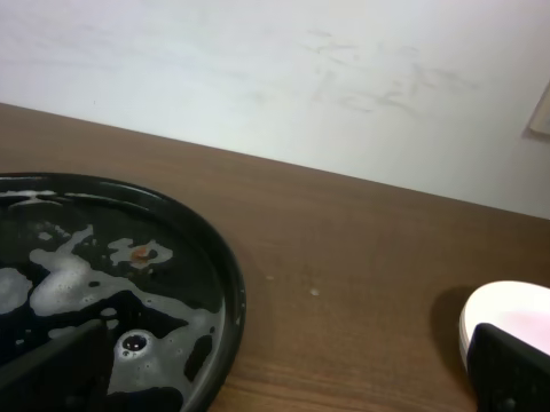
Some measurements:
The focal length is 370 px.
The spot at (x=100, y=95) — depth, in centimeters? 60.5
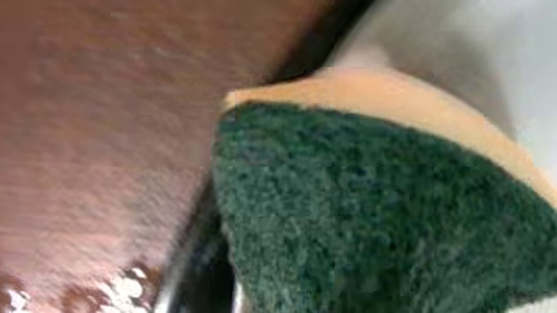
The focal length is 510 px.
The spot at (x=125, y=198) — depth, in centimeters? 12.8
